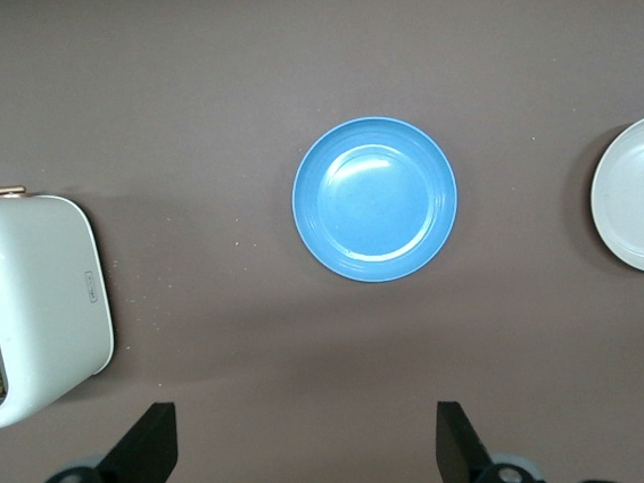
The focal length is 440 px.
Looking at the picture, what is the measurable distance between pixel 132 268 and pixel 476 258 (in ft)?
1.438

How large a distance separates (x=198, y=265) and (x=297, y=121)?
220mm

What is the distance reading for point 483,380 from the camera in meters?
0.571

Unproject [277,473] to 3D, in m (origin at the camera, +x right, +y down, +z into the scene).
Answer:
(-0.060, 0.313, 0.590)

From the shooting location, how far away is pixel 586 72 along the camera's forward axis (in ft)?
1.746

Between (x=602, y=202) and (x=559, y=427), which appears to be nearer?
(x=602, y=202)

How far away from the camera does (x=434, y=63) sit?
0.536m

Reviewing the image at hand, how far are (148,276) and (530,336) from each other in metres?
0.500

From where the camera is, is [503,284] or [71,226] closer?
[71,226]

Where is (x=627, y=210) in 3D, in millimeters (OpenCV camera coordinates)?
(383, -39, 536)

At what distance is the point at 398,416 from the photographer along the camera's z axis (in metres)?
0.578

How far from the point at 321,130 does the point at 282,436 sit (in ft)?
1.324

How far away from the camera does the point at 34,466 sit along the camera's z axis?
1.956ft

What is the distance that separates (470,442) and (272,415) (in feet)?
1.662

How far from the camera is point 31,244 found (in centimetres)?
44.1

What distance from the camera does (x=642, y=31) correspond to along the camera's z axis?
526 millimetres

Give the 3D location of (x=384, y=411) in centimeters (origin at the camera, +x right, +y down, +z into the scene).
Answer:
(8.2, 22.6, 57.8)

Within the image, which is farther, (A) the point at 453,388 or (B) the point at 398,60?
(A) the point at 453,388

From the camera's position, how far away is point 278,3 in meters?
0.533

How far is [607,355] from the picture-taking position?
1.850ft

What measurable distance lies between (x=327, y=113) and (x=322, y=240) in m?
0.157
